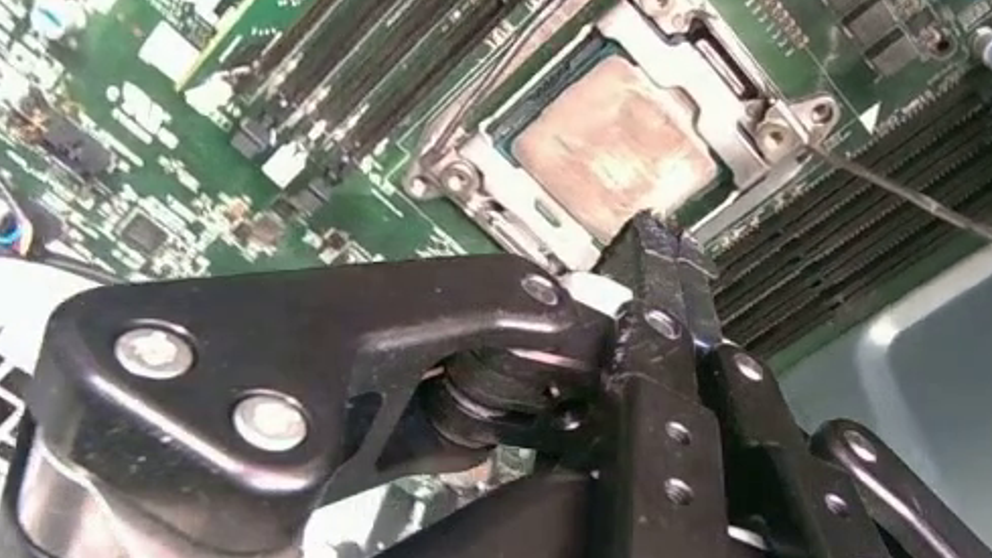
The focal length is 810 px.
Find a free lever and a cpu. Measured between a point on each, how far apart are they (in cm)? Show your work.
Free lever: at (905, 195), depth ≈ 21.7 cm
Cpu: at (611, 159), depth ≈ 20.9 cm
Offset across the image ≈ 8.0 cm
Depth offset = 21.7 - 20.9 = 0.8 cm
Total distance = √(offset across the image² + depth offset²) = √(8.0² + 0.8²) = 8.0 cm
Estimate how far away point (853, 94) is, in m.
0.206
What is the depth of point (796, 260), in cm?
23.1
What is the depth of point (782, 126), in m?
0.204
